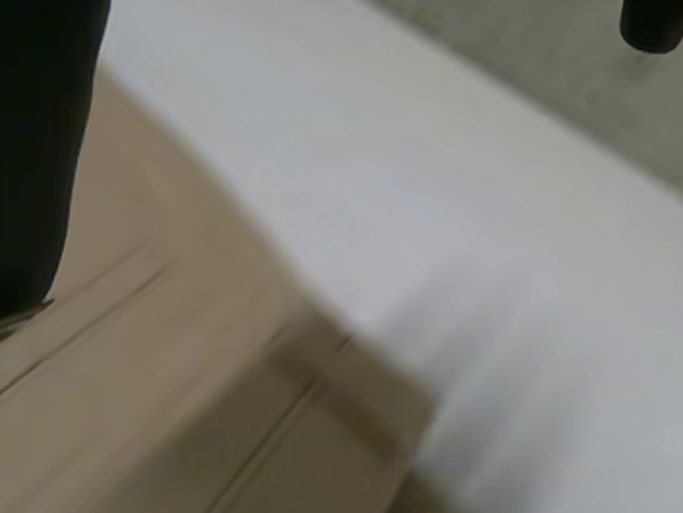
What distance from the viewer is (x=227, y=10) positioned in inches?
21.56

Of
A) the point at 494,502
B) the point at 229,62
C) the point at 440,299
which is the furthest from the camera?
the point at 229,62

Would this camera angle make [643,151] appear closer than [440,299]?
No

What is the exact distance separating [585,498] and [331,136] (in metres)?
0.253

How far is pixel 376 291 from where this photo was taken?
1.153 ft

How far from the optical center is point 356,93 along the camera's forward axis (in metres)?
0.510

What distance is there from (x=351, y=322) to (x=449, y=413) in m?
0.058

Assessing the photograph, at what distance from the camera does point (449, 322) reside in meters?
0.351

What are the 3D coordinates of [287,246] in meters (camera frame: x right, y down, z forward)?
(-0.024, -0.004, 0.356)

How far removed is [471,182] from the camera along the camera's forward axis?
1.535 ft

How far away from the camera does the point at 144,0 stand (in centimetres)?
51.1

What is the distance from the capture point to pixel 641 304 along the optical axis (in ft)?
1.391

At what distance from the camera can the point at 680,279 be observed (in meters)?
0.466

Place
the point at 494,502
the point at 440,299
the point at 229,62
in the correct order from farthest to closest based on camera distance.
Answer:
the point at 229,62 → the point at 440,299 → the point at 494,502

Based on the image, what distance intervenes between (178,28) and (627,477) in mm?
377

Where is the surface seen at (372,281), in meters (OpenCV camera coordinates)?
(0.015, 0.012, 0.355)

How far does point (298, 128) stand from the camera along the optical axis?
1.462 ft

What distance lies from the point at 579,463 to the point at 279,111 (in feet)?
0.865

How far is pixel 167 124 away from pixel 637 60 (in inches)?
14.28

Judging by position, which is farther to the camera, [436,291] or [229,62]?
[229,62]

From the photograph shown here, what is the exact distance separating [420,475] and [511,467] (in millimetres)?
44

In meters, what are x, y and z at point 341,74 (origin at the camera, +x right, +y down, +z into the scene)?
(0.001, -0.125, 0.527)
